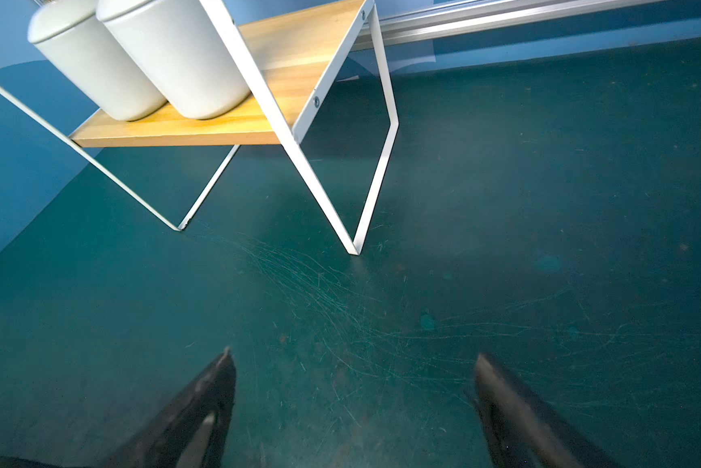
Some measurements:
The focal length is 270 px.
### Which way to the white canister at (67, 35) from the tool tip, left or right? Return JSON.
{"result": "left"}

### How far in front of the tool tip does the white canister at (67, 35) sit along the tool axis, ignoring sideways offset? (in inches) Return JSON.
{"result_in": 7.4}

